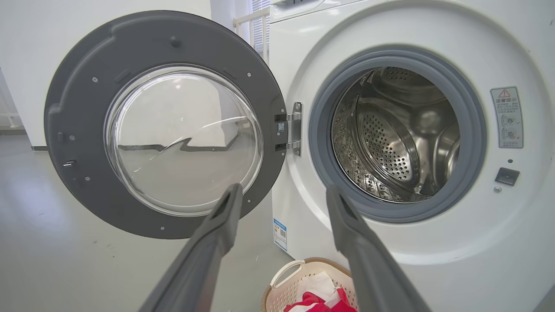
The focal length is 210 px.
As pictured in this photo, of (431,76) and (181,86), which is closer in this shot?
(431,76)

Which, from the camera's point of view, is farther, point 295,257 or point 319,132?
point 295,257

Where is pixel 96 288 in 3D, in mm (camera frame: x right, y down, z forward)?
(-519, 398, 606)

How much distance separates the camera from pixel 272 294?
0.450m

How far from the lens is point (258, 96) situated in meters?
0.435

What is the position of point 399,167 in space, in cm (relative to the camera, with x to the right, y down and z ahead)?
(41.3, 4.5, 68.3)

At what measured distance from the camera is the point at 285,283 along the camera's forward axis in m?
0.481

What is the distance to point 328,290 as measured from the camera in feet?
1.615

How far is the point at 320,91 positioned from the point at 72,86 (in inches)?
16.55

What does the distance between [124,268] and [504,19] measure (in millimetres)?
1015

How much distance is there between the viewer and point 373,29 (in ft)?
1.100

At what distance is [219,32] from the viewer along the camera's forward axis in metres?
0.369

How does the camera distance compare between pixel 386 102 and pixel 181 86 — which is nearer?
pixel 181 86

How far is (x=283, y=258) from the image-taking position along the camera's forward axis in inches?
27.49

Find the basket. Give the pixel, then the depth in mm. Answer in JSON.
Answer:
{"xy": [286, 270], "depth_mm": 500}

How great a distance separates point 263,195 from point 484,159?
1.337 ft

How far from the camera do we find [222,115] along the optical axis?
0.388m

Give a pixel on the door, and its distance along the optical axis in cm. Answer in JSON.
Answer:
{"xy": [78, 86], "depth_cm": 31.2}

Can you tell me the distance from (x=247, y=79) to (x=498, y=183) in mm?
424

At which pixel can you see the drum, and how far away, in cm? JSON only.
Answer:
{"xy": [390, 143], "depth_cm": 67.3}
